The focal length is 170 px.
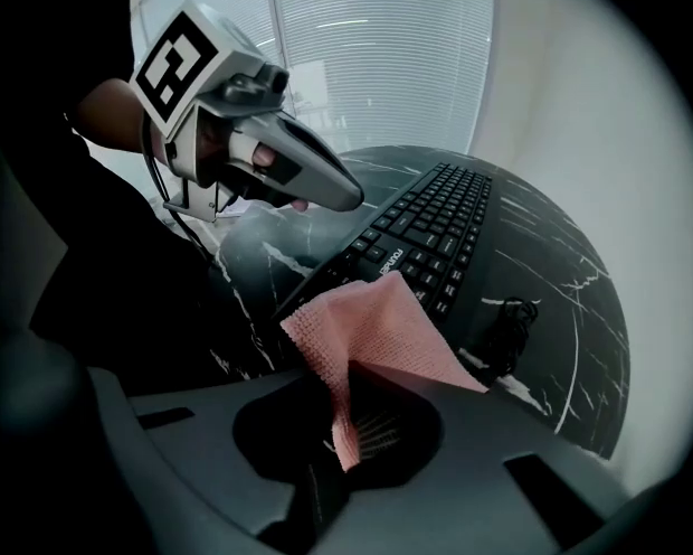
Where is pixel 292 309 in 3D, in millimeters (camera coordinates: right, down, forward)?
(-49, 29, 147)

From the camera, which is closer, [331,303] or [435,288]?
[331,303]

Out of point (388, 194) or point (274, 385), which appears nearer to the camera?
point (274, 385)

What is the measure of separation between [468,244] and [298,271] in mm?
190

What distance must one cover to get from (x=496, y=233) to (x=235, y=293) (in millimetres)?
326

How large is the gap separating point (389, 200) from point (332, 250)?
0.381ft

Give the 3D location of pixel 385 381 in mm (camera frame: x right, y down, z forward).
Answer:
(20, 54, 79)

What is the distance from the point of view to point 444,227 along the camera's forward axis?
0.175 m

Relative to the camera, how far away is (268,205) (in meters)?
0.274

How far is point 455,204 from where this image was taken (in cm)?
20.1

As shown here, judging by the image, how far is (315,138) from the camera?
0.121m

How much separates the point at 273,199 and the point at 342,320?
0.404 ft

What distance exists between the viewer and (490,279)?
0.444 ft

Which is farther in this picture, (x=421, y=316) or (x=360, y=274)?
(x=360, y=274)

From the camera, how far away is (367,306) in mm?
124

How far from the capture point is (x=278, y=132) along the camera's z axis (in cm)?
8.3

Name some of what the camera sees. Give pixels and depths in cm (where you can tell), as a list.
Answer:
- cloth (371,319): 12.5 cm
- keyboard (438,219): 18.4 cm
- coiled black cable (512,319)

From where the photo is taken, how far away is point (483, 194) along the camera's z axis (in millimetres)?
212
